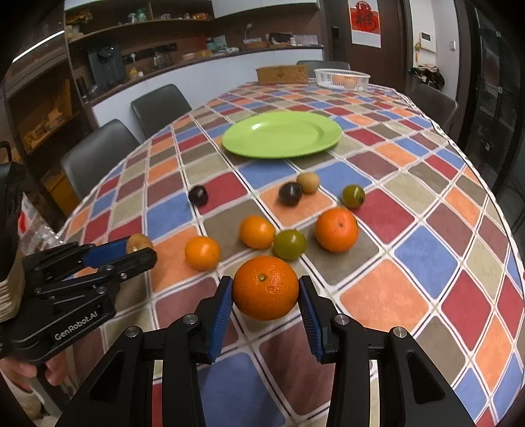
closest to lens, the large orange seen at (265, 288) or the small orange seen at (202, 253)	large orange
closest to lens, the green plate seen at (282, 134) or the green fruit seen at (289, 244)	green fruit
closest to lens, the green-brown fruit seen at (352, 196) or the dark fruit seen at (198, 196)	green-brown fruit
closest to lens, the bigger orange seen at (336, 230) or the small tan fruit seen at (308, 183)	bigger orange
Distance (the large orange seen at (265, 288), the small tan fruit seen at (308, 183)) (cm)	16
